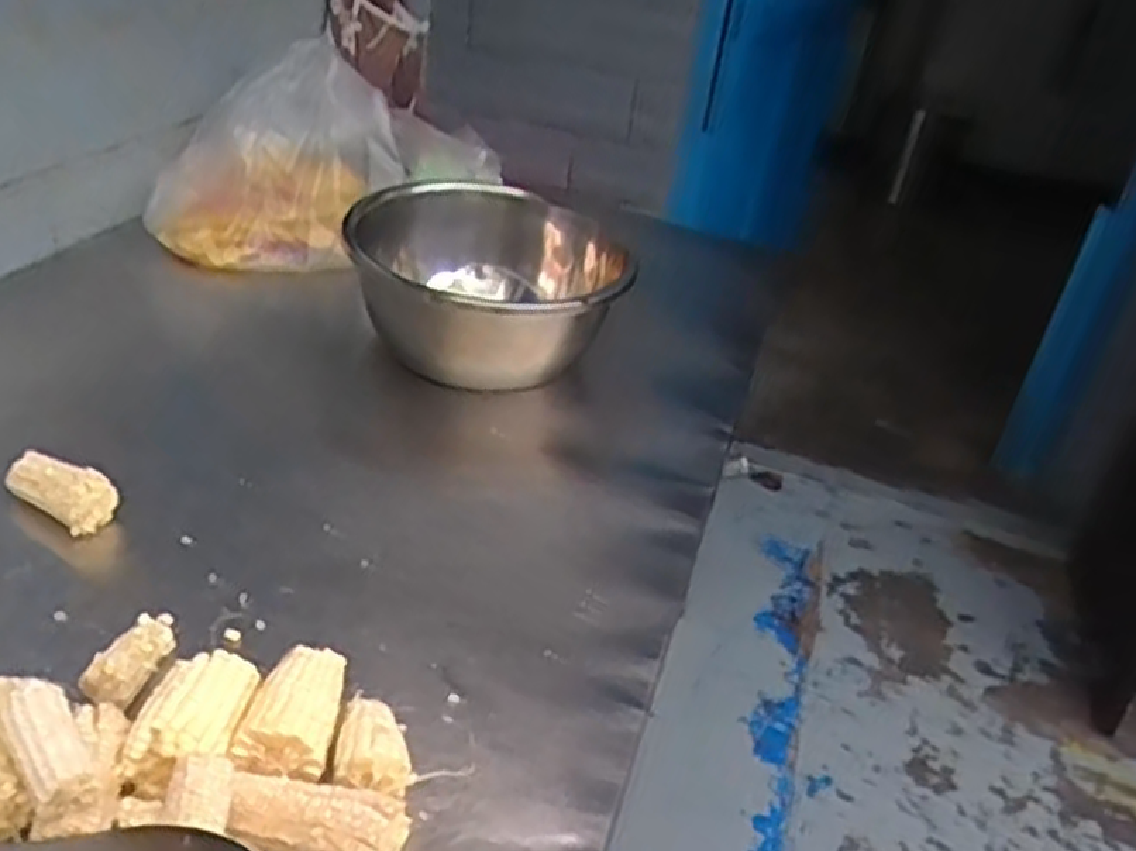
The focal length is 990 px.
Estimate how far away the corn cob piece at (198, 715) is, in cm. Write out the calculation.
Edge pixels: (221, 649), (149, 799)
True size: about 10.0 cm
Size in the image = sqrt((221 - 149)^2 + (799 - 649)^2) = 166 px
Distance from the camera = focal length * true size / size in the image = 990 * 10.0 / 166 = 59.6 cm
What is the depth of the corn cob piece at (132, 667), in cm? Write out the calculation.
Edge pixels: (164, 613), (94, 703)
True size: about 7.6 cm
Size in the image = sqrt((164 - 94)^2 + (703 - 613)^2) = 114 px
Distance from the camera = focal length * true size / size in the image = 990 * 7.6 / 114 = 66.0 cm
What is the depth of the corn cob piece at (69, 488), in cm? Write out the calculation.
Edge pixels: (19, 457), (111, 521)
True size: about 8.9 cm
Size in the image = sqrt((111 - 19)^2 + (521 - 457)^2) = 112 px
Distance from the camera = focal length * true size / size in the image = 990 * 8.9 / 112 = 78.7 cm
